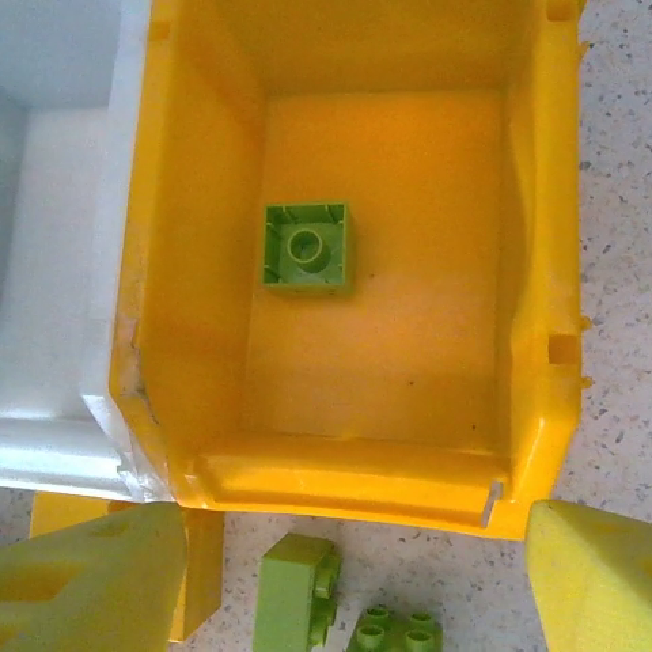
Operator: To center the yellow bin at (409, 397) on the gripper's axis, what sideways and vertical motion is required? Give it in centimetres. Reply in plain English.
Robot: The alignment correction needed for the yellow bin at (409, 397) in the gripper's own frame is 2.2cm to the right and 4.1cm down.
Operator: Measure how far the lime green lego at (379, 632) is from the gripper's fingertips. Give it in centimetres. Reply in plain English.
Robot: The distance from the fingertips to the lime green lego at (379, 632) is 11.0cm.
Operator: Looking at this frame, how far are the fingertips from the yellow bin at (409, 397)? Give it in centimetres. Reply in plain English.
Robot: The distance separating the yellow bin at (409, 397) from the fingertips is 11.4cm.
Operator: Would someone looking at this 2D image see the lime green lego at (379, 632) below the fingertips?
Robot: Yes.
